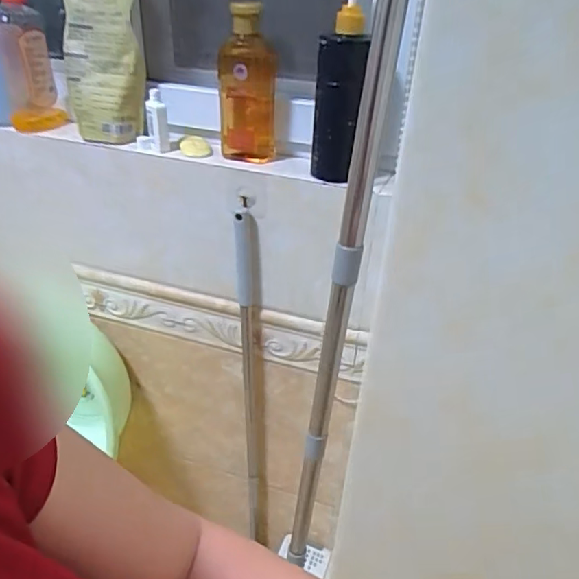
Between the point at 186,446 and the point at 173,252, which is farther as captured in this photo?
the point at 186,446

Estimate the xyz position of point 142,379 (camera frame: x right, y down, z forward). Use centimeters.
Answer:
(-26.3, 16.2, 95.0)

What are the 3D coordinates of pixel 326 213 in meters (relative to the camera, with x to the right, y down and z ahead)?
(0.047, -0.094, 0.710)

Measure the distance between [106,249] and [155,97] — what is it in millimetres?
246

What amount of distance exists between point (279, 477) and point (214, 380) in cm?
22.7

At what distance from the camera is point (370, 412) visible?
1.999 ft

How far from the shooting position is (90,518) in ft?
0.904

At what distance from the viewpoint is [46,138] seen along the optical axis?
770mm

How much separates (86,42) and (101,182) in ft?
0.569

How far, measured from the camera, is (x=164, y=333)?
2.901 feet

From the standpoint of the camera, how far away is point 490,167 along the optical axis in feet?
1.514

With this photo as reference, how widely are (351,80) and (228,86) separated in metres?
0.164

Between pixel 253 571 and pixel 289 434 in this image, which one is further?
pixel 289 434

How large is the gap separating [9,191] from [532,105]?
721mm

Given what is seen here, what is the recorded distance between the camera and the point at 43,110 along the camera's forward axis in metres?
0.761

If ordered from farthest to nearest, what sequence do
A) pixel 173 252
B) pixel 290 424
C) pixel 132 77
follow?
pixel 290 424 → pixel 173 252 → pixel 132 77

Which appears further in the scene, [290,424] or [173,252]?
[290,424]

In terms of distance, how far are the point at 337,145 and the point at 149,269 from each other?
34.0cm

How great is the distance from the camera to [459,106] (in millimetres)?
447

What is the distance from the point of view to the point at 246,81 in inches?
26.70

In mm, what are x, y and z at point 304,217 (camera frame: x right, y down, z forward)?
(18, -89, 722)

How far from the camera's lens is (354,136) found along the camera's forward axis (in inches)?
25.31

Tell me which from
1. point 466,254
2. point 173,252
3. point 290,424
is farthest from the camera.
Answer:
point 290,424
